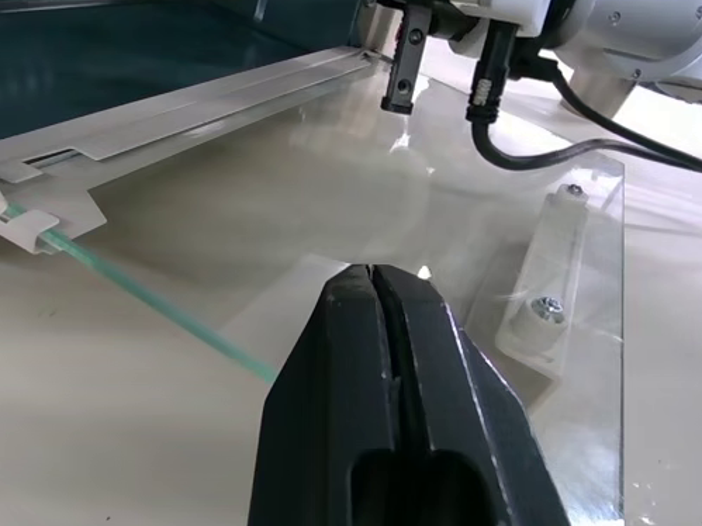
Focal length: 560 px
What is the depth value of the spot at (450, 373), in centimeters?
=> I'd say 6.6 cm.
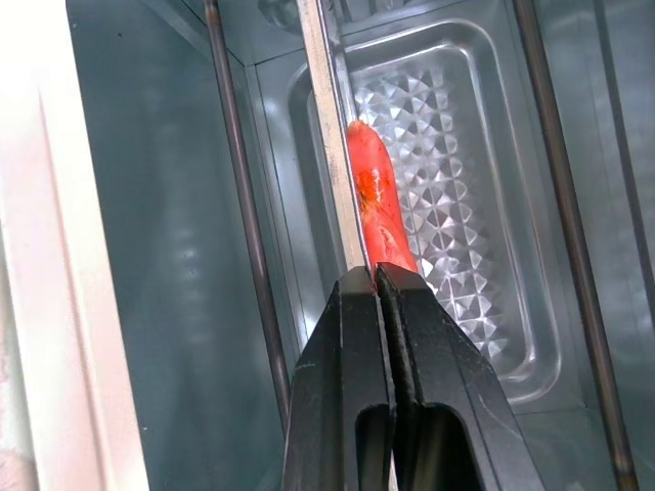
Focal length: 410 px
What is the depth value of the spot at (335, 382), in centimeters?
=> I'd say 6.2 cm.
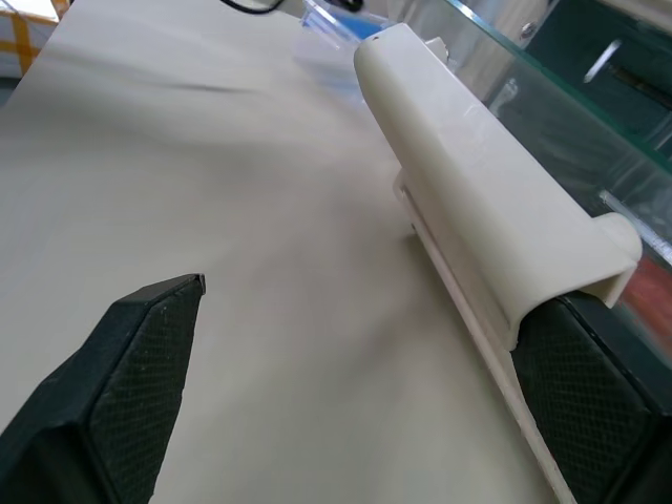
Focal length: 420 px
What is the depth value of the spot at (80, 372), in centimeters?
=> I'd say 6.1 cm.
